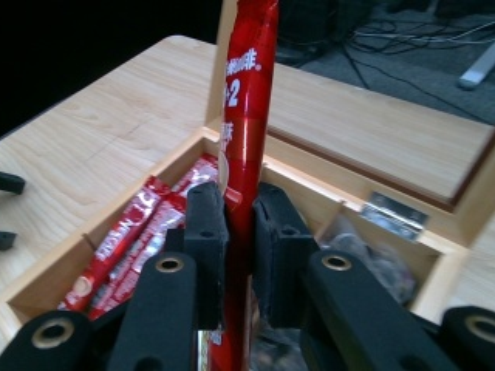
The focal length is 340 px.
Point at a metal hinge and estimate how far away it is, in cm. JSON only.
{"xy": [395, 217], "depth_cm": 23.1}
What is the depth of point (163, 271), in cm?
6.7
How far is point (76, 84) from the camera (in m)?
1.390
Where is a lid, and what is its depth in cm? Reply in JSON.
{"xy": [378, 144], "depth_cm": 37.5}
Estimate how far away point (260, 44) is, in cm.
8.3
